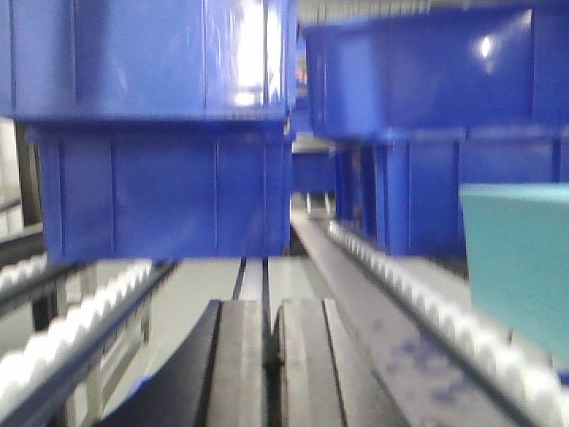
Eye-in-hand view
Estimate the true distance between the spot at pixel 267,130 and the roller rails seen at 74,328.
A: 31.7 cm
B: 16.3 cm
A

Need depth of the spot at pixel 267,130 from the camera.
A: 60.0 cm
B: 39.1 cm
A

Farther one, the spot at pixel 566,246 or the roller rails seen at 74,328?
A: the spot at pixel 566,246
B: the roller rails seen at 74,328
B

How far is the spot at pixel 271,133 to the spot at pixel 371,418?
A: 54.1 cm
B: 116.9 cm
A

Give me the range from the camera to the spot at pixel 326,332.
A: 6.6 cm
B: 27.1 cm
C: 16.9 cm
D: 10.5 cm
D

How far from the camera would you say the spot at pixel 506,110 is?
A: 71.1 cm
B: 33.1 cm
A

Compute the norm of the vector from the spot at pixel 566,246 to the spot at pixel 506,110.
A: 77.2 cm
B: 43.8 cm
B

